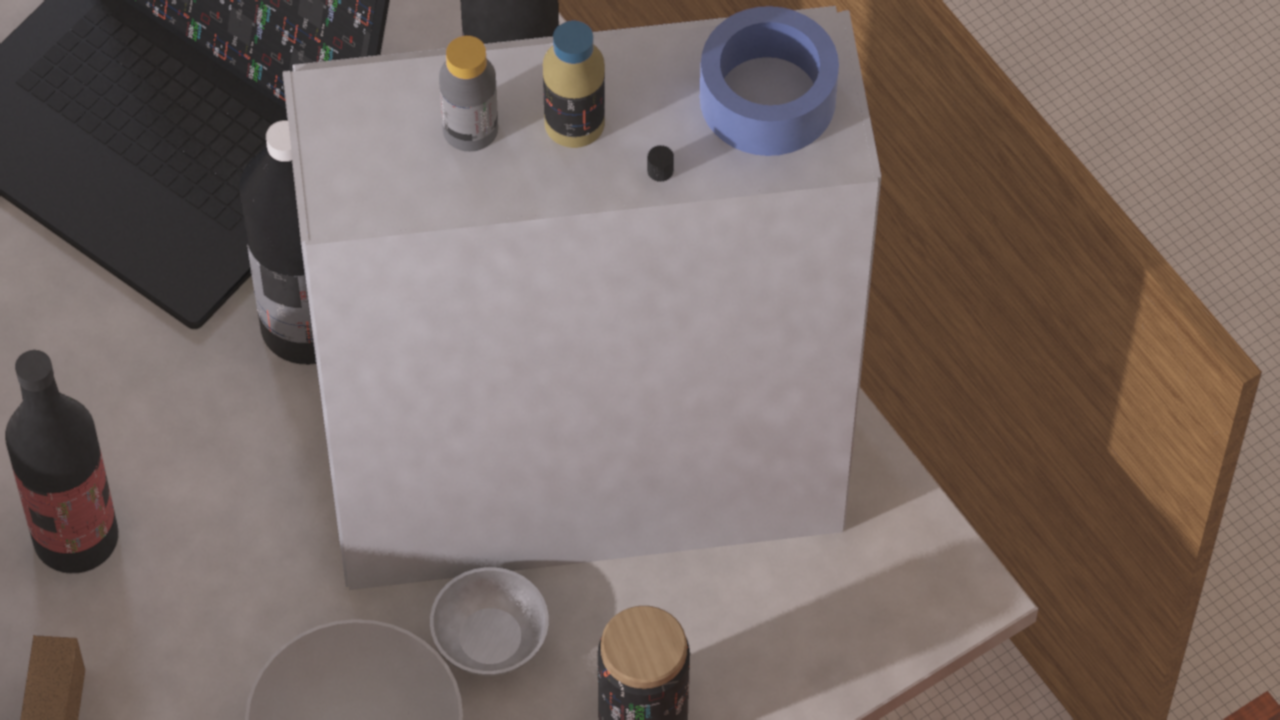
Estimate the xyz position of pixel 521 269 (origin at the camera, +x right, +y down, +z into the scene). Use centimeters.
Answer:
(-9.1, -7.0, 316.5)

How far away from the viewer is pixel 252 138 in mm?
3811

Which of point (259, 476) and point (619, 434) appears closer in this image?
point (619, 434)

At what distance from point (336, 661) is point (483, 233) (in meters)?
0.569

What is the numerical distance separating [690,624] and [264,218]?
0.511 metres

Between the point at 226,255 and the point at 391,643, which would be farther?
the point at 226,255

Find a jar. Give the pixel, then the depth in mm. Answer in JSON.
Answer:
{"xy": [643, 667], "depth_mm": 3391}

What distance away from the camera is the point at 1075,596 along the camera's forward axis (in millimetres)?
4024

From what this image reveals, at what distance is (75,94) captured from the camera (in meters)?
3.835

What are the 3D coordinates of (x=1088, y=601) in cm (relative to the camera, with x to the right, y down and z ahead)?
(43.6, 23.5, 400.0)

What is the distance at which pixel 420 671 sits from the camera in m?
3.520

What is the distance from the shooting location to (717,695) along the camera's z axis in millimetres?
3545

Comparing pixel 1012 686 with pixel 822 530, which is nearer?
pixel 822 530

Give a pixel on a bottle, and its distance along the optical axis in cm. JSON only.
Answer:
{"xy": [468, 95], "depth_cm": 307.1}

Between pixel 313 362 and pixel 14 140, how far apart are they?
14.47 inches

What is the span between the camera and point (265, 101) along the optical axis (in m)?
3.833

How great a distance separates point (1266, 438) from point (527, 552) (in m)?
1.105

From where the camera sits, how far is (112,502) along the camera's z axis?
11.744 ft

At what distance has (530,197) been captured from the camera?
122.62 inches
